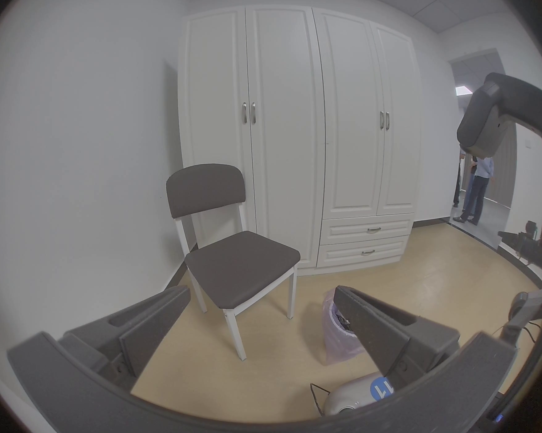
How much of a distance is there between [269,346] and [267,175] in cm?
87.2

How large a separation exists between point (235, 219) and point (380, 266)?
3.888 feet

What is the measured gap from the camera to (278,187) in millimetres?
872

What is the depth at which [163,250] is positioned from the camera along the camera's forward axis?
893mm

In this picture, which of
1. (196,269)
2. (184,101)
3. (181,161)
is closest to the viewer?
(196,269)

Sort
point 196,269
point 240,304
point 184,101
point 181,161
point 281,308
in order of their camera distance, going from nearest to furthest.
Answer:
point 240,304
point 196,269
point 184,101
point 281,308
point 181,161

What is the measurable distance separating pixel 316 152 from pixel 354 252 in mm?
745

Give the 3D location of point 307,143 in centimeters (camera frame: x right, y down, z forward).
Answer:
(19.5, -38.7, 79.2)

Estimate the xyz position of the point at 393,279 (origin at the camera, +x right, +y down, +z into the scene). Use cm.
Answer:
(90.9, 47.1, 97.1)

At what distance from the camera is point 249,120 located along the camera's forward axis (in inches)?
28.87

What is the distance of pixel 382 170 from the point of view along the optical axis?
86.2cm

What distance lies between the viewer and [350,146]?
2.649 feet

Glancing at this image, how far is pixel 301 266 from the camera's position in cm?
108.3

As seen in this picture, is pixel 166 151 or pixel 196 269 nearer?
pixel 196 269

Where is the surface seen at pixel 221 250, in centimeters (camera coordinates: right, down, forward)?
(-21.7, 15.0, 67.6)

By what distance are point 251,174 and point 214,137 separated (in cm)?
27.9

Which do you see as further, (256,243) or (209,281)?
(256,243)

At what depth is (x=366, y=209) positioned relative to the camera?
3.120 feet

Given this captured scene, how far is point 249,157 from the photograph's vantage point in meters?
0.805

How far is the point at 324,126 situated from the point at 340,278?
999 mm

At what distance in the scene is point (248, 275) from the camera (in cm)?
52.9

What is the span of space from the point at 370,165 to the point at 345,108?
0.362m
